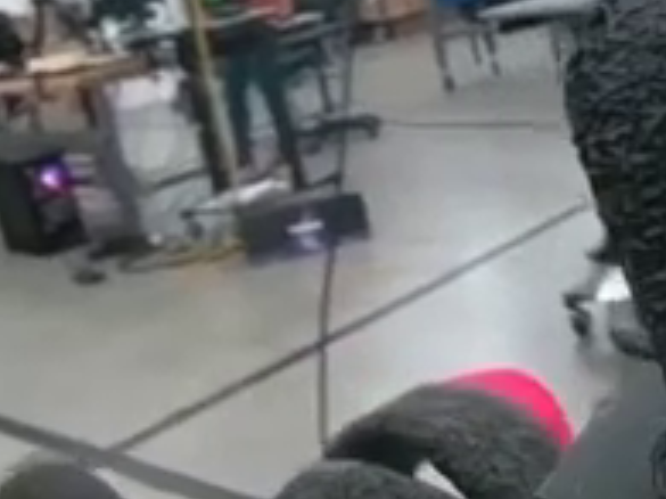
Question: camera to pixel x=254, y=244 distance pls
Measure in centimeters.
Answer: It's about 479 cm away.

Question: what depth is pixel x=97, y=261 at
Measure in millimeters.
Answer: I'd estimate 5238 mm.

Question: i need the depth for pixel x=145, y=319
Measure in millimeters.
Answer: It's 4352 mm away.

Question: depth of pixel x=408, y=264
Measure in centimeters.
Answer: Looks like 424 cm.

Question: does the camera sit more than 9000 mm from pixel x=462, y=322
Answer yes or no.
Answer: no

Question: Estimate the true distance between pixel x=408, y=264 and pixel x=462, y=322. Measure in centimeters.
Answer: Best guess: 71 cm.

